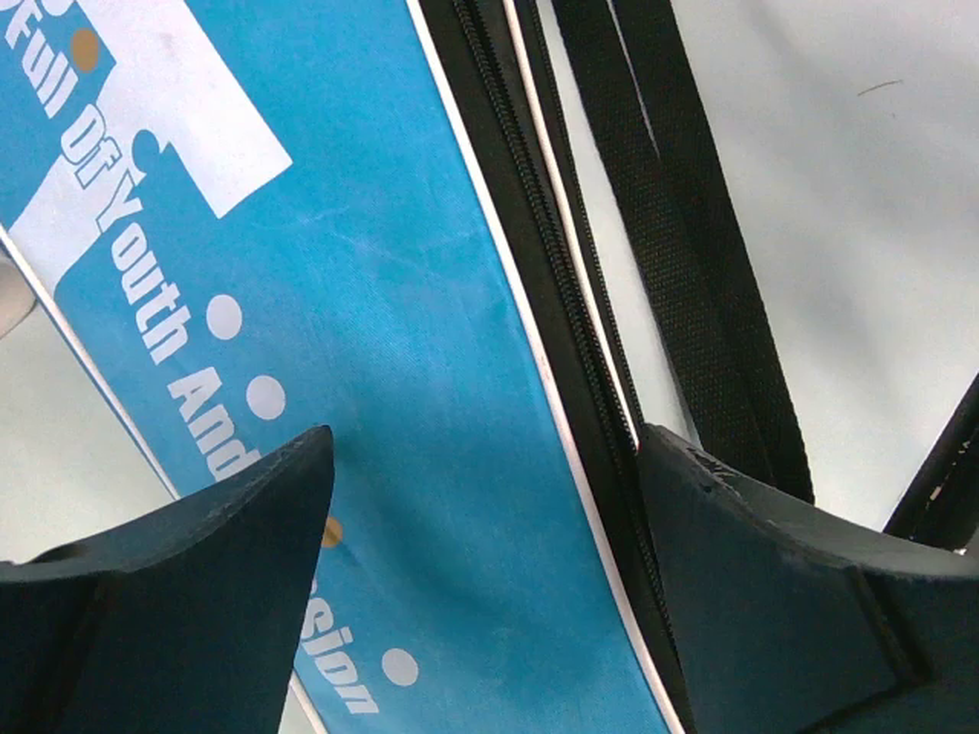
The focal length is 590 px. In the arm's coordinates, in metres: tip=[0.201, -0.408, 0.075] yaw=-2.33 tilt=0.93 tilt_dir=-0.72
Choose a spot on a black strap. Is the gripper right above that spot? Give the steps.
Black strap: pixel (664, 168)
Spot straight below the gripper: (484, 433)
Offset right in the image ≈ 0.059 m
Offset up in the image ≈ 0.088 m
Image right, in the arm's axes = (cos(yaw), sin(yaw)) = (cos(-2.33), sin(-2.33)) = (-0.688, -0.725)
Image up, in the arm's axes = (-sin(yaw), cos(yaw)) = (0.725, -0.688)
Move = offset right × image right + offset up × image up = 0.059 × (-0.688, -0.725) + 0.088 × (0.725, -0.688) = (0.023, -0.103) m
Target = tip + move = (0.201, -0.408) + (0.023, -0.103) = (0.224, -0.511) m
Distance to move = √(0.023² + (-0.103)²) = 0.106 m
Lined up (within 0.02 m)? 0.106 ≥ 0.02, so no
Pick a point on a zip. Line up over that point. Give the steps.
Zip: pixel (614, 421)
Spot straight below the gripper: (484, 433)
Offset right in the image ≈ 0.031 m
Offset up in the image ≈ 0.003 m
Image right, in the arm's axes = (cos(yaw), sin(yaw)) = (cos(-2.33), sin(-2.33)) = (-0.688, -0.725)
Image up, in the arm's axes = (-sin(yaw), cos(yaw)) = (0.725, -0.688)
Move = offset right × image right + offset up × image up = 0.031 × (-0.688, -0.725) + 0.003 × (0.725, -0.688) = (-0.019, -0.025) m
Target = tip + move = (0.201, -0.408) + (-0.019, -0.025) = (0.182, -0.433) m
Distance to move = √((-0.019)² + (-0.025)²) = 0.031 m
Lined up to begin with (within 0.02 m)? 0.031 ≥ 0.02, so no
